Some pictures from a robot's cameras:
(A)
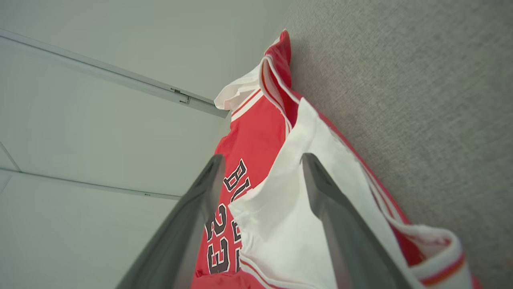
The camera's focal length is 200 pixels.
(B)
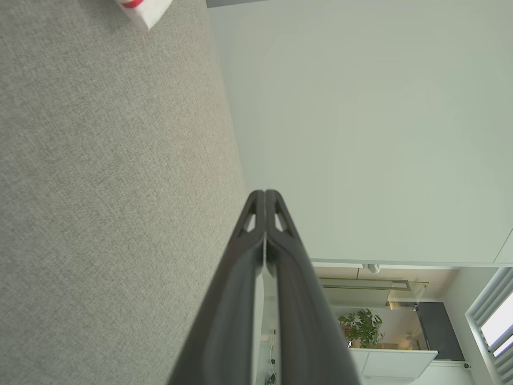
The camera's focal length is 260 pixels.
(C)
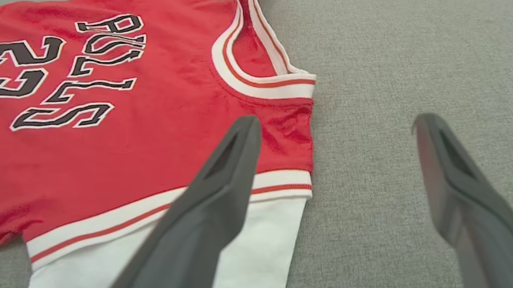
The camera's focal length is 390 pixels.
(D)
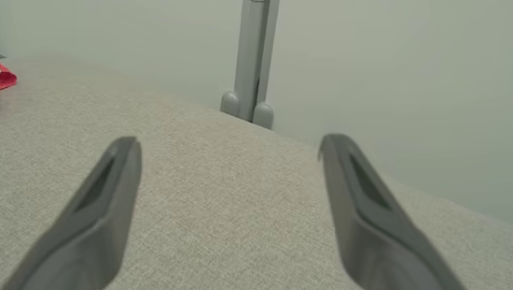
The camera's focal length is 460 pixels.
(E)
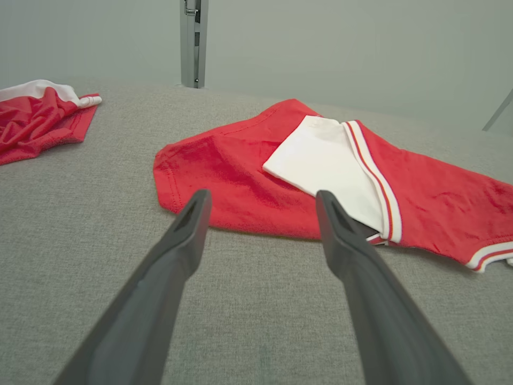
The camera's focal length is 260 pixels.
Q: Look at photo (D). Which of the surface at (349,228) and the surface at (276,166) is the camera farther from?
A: the surface at (276,166)
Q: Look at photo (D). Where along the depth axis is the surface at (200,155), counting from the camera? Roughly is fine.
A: 400 millimetres
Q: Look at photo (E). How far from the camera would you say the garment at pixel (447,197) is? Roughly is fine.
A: 252 millimetres
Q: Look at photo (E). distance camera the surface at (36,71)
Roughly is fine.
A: 661 millimetres
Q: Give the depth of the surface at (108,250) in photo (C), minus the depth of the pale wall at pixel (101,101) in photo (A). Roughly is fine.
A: -491 millimetres
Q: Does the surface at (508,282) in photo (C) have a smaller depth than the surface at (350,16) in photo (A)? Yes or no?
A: yes
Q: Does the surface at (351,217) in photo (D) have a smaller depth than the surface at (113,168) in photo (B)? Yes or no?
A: yes
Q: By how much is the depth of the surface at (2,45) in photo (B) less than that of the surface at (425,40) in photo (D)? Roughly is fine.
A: 536 millimetres
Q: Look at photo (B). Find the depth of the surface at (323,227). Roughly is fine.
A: 958 millimetres
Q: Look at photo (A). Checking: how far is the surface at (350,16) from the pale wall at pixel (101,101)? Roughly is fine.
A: 871 millimetres
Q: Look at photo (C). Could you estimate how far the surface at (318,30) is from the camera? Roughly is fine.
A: 351 millimetres
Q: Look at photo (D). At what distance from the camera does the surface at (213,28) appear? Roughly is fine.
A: 815 millimetres
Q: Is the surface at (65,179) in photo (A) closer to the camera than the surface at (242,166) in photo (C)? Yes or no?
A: no
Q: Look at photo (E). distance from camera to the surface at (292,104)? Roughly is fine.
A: 343 millimetres
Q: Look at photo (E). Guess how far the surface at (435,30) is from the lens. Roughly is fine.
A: 641 millimetres
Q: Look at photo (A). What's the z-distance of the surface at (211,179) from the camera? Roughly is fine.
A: 86 millimetres
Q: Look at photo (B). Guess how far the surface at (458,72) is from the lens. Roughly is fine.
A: 607 millimetres
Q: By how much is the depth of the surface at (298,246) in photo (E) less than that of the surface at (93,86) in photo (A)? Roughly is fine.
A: 462 millimetres
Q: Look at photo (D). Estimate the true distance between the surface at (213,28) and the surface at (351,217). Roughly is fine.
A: 767 millimetres
